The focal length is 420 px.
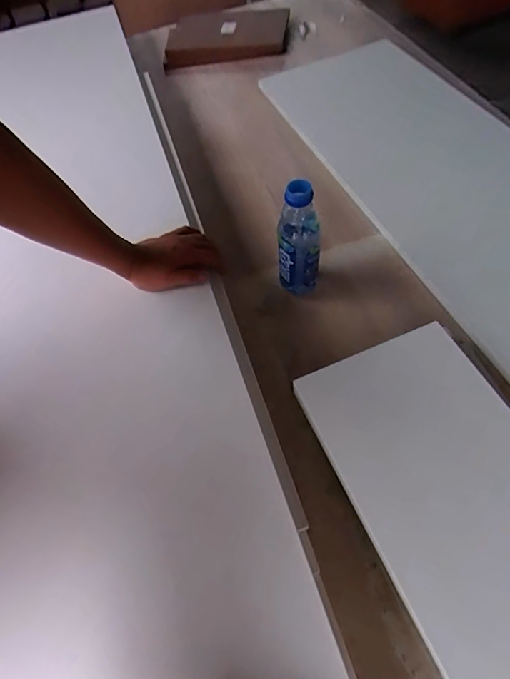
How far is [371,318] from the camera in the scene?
26.90 inches

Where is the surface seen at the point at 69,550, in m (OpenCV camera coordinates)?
(-0.210, 0.240, 0.472)

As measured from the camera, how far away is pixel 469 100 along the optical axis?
3.396ft

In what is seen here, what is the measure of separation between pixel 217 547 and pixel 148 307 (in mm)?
340

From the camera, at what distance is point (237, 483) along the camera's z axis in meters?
0.47

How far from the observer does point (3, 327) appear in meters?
0.65

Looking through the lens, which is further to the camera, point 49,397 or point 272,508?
point 49,397

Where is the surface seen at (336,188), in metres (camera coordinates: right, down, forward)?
(0.164, -0.303, 0.833)

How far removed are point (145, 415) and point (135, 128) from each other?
121.9 centimetres

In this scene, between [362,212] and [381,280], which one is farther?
[362,212]

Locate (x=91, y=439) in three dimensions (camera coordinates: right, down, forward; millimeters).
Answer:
(-204, 126, 520)

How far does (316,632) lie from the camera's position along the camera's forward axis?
0.38 metres

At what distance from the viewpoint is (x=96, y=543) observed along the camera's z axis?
0.47 m

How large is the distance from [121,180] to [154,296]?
44.92 inches

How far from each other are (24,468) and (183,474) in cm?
19.8

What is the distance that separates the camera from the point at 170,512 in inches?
18.66

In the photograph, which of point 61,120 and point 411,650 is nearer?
point 411,650

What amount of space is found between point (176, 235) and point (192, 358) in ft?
0.70

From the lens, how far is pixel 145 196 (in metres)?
1.51

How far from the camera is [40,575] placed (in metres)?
0.46

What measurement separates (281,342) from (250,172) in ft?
1.53

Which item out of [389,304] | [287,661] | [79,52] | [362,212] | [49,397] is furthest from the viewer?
[79,52]

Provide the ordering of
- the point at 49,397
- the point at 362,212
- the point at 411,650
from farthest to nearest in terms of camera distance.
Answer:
the point at 362,212
the point at 49,397
the point at 411,650
